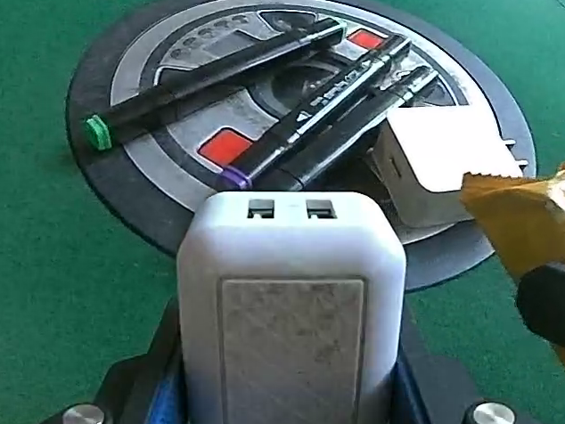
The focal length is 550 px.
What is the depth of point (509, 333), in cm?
18.3
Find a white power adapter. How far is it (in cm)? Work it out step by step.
Location: (291, 283)
Endpoints: (180, 320), (399, 320)
Size in pixels = 399 − 180 = 219 px
Actual size ≈ 3.5 cm
Distance from the camera = focal length × actual size ÷ size in pixels = 550 × 3.5 ÷ 219 = 8.8 cm
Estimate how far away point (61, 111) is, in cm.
23.3
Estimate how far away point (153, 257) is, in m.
0.19
